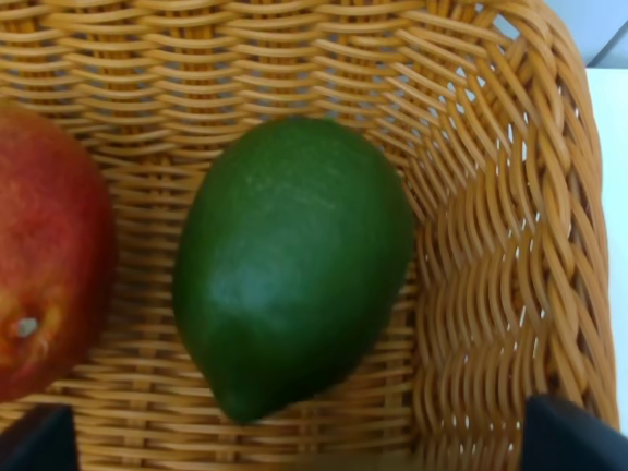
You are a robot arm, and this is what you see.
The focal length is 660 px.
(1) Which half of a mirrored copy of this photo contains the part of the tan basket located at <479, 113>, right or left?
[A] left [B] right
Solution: [A]
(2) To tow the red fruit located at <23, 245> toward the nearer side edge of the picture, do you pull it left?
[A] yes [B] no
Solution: [A]
